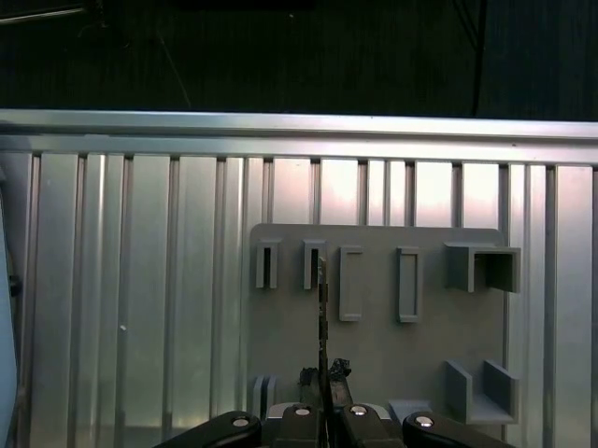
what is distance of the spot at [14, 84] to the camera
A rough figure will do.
Approximately 111 centimeters.

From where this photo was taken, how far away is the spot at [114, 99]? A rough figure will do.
About 111 centimeters from the camera.

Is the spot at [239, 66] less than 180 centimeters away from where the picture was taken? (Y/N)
Y

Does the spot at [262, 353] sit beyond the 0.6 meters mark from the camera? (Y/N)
N

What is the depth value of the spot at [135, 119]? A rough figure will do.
Estimated at 31 centimeters.

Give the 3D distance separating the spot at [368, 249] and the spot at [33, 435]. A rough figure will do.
roughly 32 centimeters

